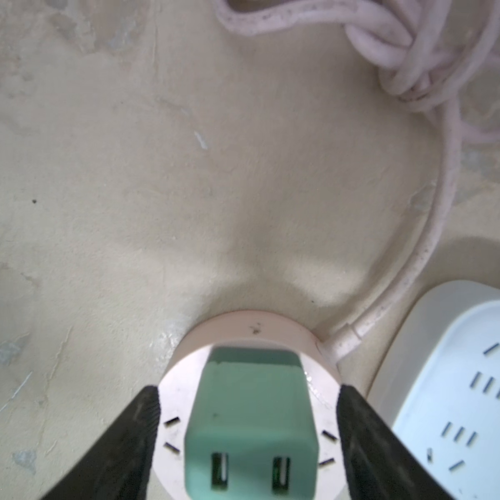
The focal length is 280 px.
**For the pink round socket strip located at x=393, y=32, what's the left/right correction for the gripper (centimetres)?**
Right: 5.3cm.

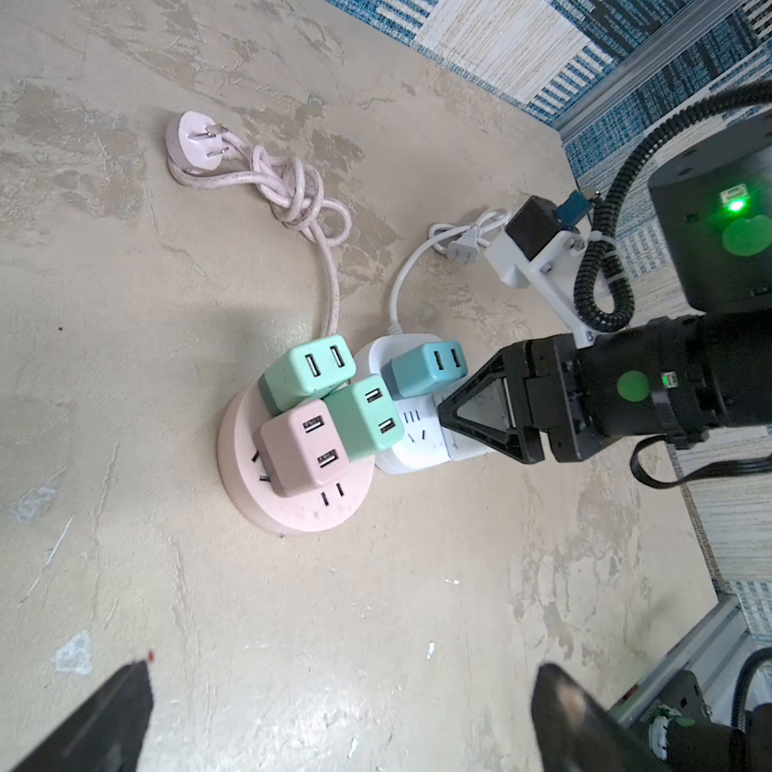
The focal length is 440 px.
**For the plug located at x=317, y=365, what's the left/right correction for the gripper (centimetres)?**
Left: 1.1cm.

